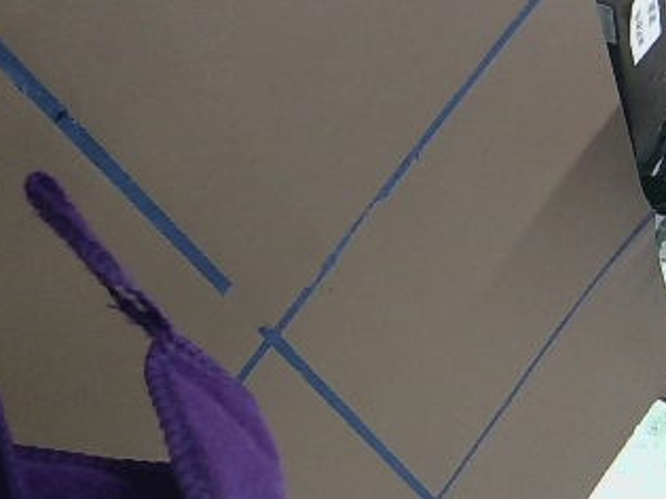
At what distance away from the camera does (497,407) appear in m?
1.044

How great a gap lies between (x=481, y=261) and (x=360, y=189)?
0.697 ft

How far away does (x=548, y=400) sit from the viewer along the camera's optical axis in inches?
44.81

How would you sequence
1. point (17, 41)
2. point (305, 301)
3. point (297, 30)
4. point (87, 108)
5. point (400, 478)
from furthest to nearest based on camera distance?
point (400, 478) > point (305, 301) > point (297, 30) > point (87, 108) > point (17, 41)

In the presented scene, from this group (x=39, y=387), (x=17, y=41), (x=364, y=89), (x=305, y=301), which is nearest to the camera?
(x=17, y=41)

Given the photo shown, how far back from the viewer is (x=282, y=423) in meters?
0.766

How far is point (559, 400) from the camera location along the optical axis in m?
1.159

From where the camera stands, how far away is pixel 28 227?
51.7cm

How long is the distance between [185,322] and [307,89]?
17.1cm

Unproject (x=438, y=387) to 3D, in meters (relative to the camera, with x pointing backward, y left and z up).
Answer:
(-0.932, -0.098, -0.130)

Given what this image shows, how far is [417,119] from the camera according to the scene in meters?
0.738

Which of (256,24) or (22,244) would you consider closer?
(22,244)

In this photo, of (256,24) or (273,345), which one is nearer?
(256,24)

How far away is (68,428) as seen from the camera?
59.7cm

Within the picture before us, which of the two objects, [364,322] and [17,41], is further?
[364,322]

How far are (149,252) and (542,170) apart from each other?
17.41 inches

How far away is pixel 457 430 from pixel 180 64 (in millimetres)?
569

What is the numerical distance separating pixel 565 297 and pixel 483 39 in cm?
38.6

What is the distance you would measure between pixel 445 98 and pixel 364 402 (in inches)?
10.55

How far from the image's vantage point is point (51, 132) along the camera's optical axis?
504 mm

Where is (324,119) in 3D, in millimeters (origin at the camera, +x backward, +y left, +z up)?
(-660, 6, 87)

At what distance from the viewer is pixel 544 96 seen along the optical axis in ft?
2.813

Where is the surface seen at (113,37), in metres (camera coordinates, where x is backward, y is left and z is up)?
(-0.509, 0.115, 0.112)
